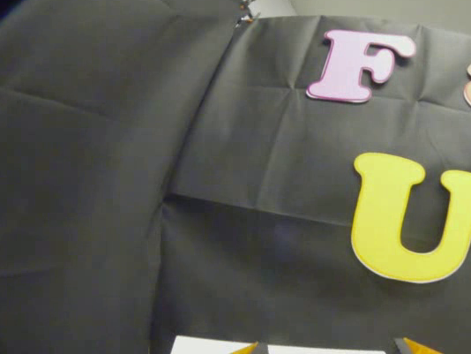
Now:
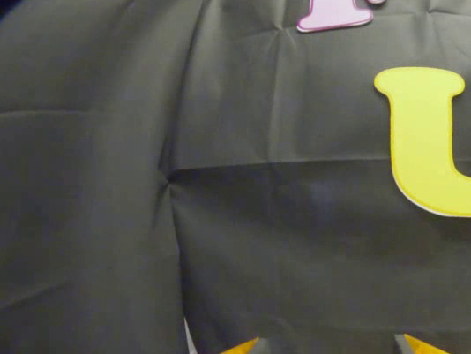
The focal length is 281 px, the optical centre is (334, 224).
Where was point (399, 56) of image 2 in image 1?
[380, 141]
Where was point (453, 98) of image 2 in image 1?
[412, 186]
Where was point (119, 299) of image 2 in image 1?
[102, 294]
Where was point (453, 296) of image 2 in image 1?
[381, 338]
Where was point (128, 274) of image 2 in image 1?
[114, 275]
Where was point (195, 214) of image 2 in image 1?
[181, 235]
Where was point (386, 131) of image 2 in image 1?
[353, 204]
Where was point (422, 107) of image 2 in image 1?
[385, 190]
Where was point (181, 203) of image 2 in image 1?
[169, 222]
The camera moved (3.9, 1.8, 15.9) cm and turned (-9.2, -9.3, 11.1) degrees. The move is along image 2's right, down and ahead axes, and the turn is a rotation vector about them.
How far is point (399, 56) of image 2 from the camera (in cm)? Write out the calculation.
Match in image 1: (380, 141)
Lens distortion: too large to triangulate
Estimated depth ~ 53.2 cm
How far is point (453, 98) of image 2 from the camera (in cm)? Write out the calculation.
Match in image 1: (412, 186)
Lens distortion: too large to triangulate
Estimated depth ~ 51.3 cm
